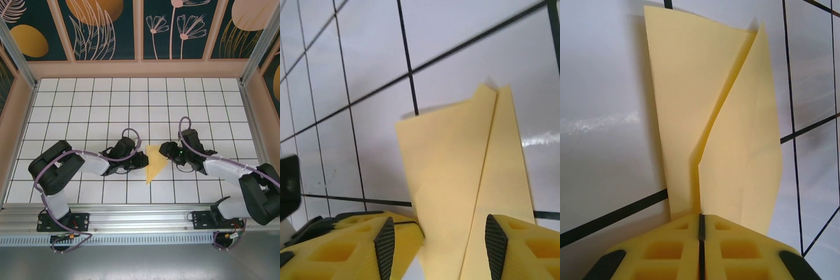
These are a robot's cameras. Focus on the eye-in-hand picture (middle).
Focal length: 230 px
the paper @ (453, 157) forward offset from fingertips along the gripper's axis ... 63 millimeters.
